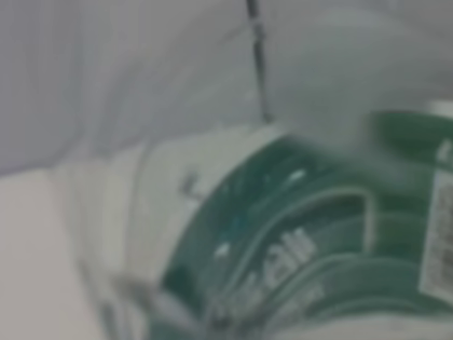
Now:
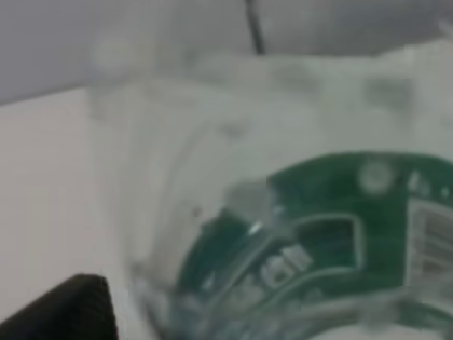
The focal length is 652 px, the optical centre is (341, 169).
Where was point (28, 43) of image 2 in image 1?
[33, 119]
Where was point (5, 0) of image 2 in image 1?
[11, 78]
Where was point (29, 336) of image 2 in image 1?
on the gripper
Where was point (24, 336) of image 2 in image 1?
on the gripper
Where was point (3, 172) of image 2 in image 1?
[8, 263]
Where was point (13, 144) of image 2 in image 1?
[17, 231]
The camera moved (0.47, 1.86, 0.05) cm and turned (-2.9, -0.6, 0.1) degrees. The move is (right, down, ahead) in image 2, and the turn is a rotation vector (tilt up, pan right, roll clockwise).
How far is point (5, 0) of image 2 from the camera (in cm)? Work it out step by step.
Same point in image 1: (11, 78)
Lens distortion: too large to triangulate
Depth by eye ≈ 27.5 cm
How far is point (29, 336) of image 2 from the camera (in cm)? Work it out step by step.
Same point in image 1: it moves with the camera, so can't triangulate
Depth by eye ≈ 9.8 cm
